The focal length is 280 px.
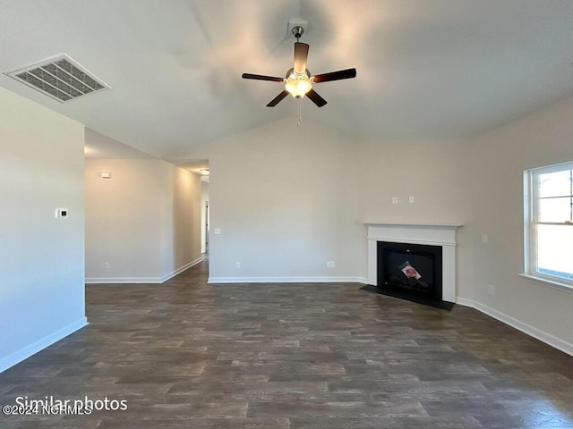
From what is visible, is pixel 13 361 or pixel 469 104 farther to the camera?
pixel 469 104

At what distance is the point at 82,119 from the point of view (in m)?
3.42

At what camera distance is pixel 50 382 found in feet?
7.86

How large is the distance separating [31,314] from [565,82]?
587cm

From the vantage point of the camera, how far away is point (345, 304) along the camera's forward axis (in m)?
4.43

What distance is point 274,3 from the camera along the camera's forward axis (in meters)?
2.71

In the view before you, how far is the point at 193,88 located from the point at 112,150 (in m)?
2.37

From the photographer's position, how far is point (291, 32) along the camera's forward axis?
3125mm

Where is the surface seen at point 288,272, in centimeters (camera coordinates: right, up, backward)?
(5, -122, -586)

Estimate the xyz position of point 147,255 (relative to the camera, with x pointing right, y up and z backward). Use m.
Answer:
(-2.91, -0.85, -5.78)

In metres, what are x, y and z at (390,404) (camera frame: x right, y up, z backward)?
(0.79, -1.44, -2.10)

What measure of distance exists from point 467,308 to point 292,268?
3125 mm

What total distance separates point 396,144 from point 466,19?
2944 mm

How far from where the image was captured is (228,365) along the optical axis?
2646 millimetres

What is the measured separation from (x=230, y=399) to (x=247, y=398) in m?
0.13

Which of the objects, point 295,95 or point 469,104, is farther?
point 469,104

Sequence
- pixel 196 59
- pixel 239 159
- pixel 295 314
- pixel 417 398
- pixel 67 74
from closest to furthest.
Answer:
pixel 417 398
pixel 67 74
pixel 196 59
pixel 295 314
pixel 239 159

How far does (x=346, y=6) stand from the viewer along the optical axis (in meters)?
2.64

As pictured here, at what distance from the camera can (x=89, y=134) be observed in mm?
3980

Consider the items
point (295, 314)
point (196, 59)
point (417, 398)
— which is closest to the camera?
point (417, 398)

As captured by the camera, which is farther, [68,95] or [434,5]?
[68,95]

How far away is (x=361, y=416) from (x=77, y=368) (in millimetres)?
2576

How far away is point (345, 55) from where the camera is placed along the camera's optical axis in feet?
11.0
